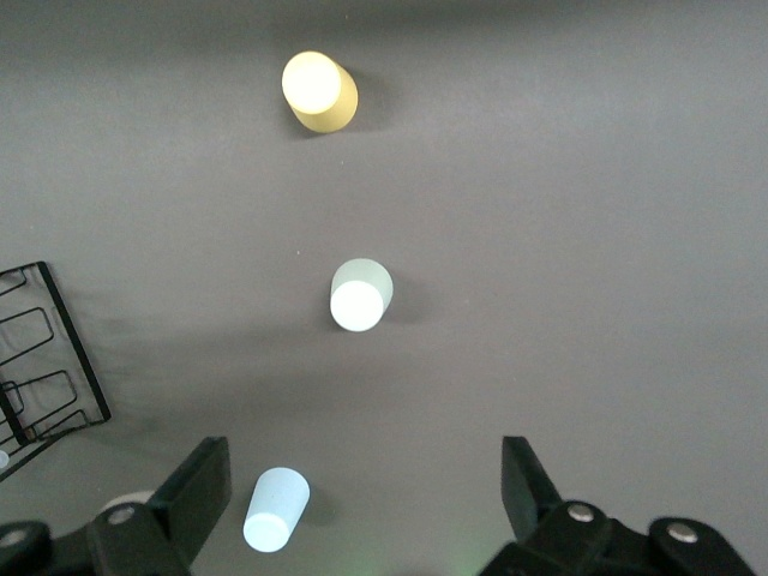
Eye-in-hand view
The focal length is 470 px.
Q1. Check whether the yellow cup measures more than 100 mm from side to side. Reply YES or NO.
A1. NO

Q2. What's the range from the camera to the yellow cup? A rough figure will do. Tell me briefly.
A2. 444 mm from the camera.

